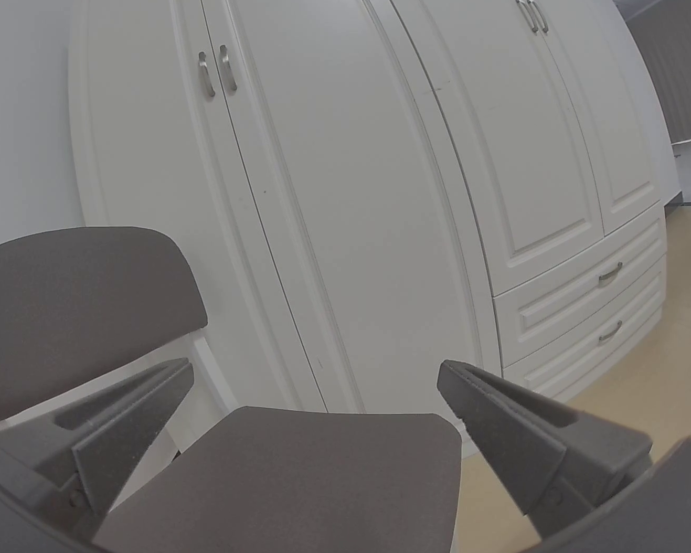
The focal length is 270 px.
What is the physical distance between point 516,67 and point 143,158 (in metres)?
0.843

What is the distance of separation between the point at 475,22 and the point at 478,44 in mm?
63

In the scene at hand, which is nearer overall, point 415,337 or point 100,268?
point 100,268

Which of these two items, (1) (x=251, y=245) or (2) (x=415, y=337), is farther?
(2) (x=415, y=337)

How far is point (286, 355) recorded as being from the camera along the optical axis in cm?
53.0

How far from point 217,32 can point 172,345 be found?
663mm

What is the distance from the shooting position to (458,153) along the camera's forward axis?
1.579ft

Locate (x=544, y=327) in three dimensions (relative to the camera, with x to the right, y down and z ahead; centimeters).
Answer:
(47.6, 13.5, 58.3)

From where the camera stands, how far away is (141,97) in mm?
389

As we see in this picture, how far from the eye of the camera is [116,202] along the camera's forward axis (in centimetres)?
43.1

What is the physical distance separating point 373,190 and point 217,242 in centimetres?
30.5

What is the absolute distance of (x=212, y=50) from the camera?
38.9 centimetres

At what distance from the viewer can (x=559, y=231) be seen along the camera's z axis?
0.541m

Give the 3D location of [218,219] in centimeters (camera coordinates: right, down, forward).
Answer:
(-23.4, -10.2, 46.1)

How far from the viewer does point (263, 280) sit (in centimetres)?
49.4

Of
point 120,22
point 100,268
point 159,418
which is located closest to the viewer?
point 159,418

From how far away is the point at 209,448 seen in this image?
0.344 meters

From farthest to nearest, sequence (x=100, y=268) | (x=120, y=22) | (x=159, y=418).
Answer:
(x=120, y=22) → (x=100, y=268) → (x=159, y=418)

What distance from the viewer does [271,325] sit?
20.21 inches

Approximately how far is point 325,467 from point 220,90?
0.624 metres

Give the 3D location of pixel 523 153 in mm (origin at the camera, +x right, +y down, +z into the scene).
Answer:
(393, -246, 496)

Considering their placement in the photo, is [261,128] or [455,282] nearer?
[261,128]

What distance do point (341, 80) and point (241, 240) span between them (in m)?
0.361
